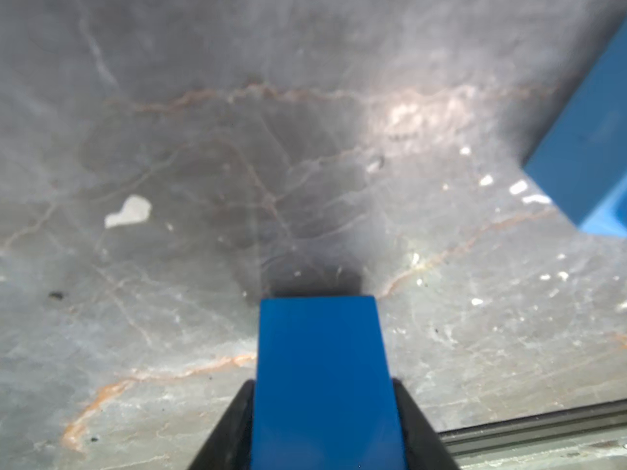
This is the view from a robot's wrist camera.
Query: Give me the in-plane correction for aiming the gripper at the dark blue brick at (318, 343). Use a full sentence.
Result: Lining the jaws up with the dark blue brick at (318, 343) requires a translation of 0.0 centimeters to the left and 2.3 centimeters up.
